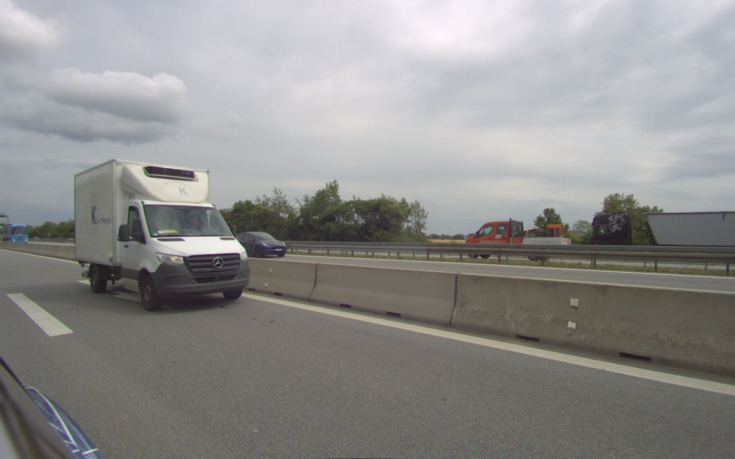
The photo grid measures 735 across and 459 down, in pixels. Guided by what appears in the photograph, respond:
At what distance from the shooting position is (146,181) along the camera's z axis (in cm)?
993

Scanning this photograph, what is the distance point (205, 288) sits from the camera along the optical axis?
9.28m

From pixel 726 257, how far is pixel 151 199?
17.9 m

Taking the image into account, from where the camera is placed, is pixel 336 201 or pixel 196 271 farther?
pixel 336 201

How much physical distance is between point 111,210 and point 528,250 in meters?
15.7

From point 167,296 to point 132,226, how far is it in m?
2.35

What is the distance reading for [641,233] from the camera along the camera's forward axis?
2896 centimetres

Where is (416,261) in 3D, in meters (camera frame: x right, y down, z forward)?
(2.95, 1.74, 20.52)

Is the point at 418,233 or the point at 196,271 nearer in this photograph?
the point at 196,271

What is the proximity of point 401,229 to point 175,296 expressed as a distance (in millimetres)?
50993

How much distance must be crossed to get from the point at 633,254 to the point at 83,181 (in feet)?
60.2

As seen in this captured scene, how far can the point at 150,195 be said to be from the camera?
976 centimetres

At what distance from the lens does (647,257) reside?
14.2 meters

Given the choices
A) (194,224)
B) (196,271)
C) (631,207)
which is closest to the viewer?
(196,271)

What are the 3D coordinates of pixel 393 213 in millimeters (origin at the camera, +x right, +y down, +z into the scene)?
(4903, -2141, 58345)

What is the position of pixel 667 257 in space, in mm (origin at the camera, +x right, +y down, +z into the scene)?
(11078, 1029, 13850)

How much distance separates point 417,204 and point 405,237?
6.23 metres

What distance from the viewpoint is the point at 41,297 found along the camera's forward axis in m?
9.26

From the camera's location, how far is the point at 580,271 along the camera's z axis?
46.3 feet

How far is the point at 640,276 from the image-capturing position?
12660 mm

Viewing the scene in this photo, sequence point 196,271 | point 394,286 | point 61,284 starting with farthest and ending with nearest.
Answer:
point 61,284 → point 196,271 → point 394,286

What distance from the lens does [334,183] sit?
71.6m

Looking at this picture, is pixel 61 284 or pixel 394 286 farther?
pixel 61 284
